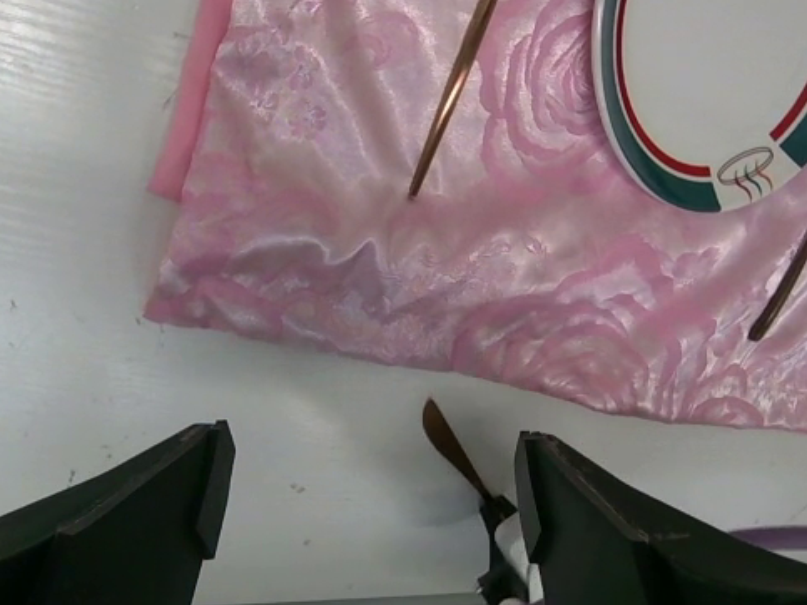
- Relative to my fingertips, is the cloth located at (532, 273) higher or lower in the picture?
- Higher.
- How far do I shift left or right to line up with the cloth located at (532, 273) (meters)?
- 0.079 meters to the right.
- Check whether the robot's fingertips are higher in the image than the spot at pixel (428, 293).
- No.
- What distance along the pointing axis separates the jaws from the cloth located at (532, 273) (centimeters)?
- 18.9 centimeters.
